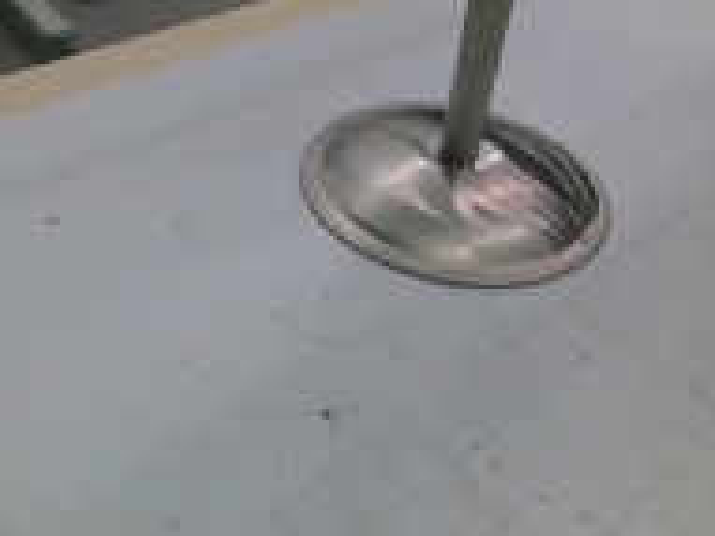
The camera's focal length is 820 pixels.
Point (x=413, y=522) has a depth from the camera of 266 mm.
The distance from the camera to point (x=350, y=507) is 267 mm.
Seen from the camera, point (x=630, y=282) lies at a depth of 366 mm.
